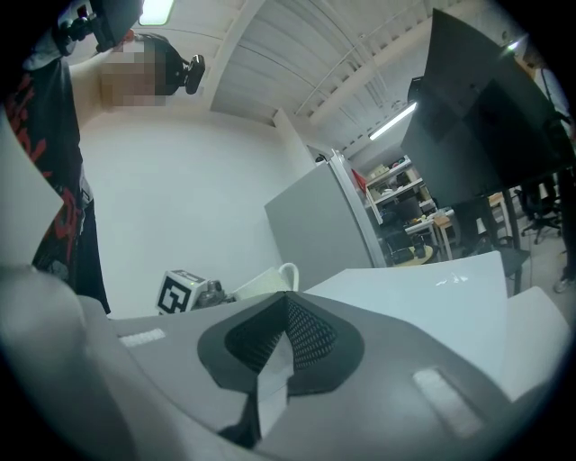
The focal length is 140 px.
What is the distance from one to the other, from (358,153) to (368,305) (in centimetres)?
368.0

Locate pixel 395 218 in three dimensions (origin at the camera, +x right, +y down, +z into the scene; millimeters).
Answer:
(1662, -124, 1782)

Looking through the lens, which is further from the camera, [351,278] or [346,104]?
[346,104]

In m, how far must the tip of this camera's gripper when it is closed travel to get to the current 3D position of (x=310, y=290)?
0.36

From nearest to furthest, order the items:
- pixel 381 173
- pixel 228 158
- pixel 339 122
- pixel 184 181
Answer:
pixel 184 181, pixel 228 158, pixel 339 122, pixel 381 173

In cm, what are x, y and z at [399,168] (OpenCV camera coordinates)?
(224.6, -116.4, 217.6)

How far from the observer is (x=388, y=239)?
178.1 cm

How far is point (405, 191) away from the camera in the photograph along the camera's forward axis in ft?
8.00

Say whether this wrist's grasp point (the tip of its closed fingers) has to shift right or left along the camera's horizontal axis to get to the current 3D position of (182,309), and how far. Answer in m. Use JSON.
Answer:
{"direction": "left", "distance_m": 0.139}

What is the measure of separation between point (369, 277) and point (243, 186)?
1001mm

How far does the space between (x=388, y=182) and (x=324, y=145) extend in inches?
79.43

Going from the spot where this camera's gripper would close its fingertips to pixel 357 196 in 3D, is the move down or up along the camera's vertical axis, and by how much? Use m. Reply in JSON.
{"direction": "up", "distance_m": 0.176}

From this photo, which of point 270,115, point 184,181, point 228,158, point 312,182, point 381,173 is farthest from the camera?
point 381,173

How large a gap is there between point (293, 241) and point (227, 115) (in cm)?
159.3

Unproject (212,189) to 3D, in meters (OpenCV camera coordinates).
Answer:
(-0.524, -0.257, 0.862)

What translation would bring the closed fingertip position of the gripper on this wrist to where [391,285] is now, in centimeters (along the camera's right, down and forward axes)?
(22.0, 7.0, 12.2)

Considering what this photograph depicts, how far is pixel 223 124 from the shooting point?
44.85 inches

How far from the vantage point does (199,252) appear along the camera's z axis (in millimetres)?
683

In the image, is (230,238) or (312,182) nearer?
(312,182)

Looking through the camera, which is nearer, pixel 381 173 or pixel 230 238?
pixel 230 238

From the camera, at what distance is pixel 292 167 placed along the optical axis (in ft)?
4.84

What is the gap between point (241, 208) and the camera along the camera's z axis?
0.94m

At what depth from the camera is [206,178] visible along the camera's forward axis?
0.86 metres

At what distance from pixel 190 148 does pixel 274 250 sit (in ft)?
3.44

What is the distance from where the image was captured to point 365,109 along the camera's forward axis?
181.4 cm

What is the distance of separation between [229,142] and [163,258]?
1105 mm

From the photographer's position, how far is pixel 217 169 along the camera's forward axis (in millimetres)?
933
